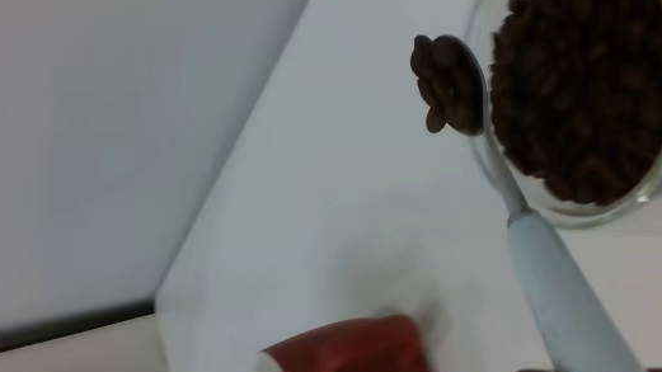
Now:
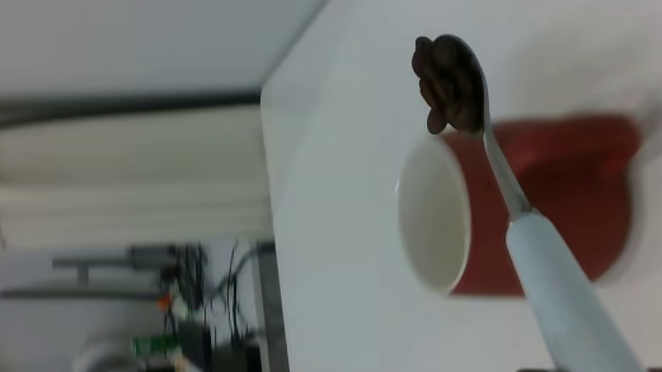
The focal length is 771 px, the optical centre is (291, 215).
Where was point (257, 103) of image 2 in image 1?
[153, 312]
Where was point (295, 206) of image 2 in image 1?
out of view
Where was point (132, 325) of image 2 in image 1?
out of view
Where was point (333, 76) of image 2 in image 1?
[211, 287]
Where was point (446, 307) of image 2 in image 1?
out of view
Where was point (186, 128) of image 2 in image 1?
[88, 349]
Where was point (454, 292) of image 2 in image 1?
out of view
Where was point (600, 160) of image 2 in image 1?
[396, 355]
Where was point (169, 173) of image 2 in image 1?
out of view
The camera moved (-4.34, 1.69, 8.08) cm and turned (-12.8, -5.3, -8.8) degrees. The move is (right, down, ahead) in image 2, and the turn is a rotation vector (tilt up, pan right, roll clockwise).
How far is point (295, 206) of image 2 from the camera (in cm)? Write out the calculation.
Match in image 1: out of view, so can't triangulate
Depth ≈ 85.4 cm
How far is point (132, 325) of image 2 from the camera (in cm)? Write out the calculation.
Match in image 1: out of view, so can't triangulate
Depth ≈ 282.1 cm
